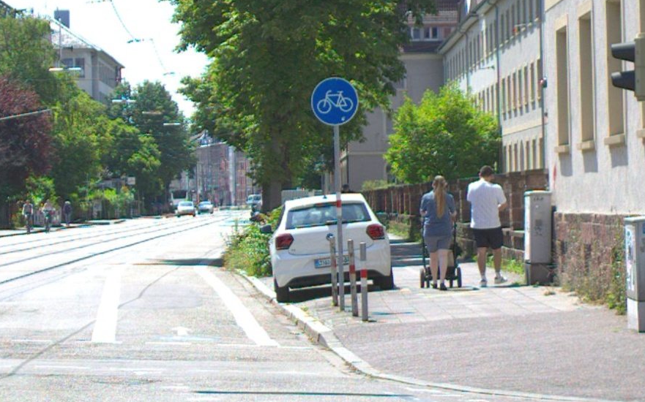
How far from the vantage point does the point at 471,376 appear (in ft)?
71.5

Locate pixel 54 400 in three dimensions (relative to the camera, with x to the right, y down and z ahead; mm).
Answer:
(-2001, 1485, 18674)

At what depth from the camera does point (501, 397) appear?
1981 centimetres

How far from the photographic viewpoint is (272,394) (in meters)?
19.6

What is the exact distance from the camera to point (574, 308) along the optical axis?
2887cm

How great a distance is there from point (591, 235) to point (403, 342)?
6788 millimetres

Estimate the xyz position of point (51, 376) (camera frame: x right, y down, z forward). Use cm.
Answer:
(-231, 149, 2128)

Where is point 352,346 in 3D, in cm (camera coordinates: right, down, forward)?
(32, 152, 2647)

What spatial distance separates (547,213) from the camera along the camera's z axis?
41.3m

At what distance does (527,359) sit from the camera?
2278 cm

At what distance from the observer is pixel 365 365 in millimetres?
23755

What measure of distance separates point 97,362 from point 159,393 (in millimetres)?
3720

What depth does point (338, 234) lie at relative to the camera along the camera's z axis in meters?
35.5

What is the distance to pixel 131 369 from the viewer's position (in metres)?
22.3
